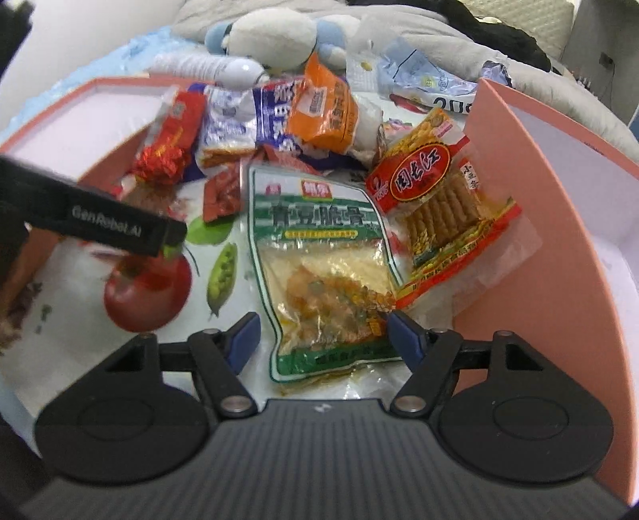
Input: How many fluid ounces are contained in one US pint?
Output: One US pint contains 16 US fluid ounces.
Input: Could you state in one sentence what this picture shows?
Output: The picture shows a black gripper positioned over packaged snacks in a pink container, with bedding in the background.
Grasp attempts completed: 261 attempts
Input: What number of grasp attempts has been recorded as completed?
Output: A total of 261 attempts has been recorded as completed.
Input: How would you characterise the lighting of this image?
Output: The scene is evenly and adequately lit.
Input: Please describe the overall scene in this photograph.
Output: A pink container holds an assortment of packaged snacks, including a clear packet with a green border and a red packet with a picture of food on it. A black gripper extends into the view from the bottom edge. Behind the container are rumpled bedding and a white and blue plush object.
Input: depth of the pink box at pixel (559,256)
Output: Maybe 3.5 inches.
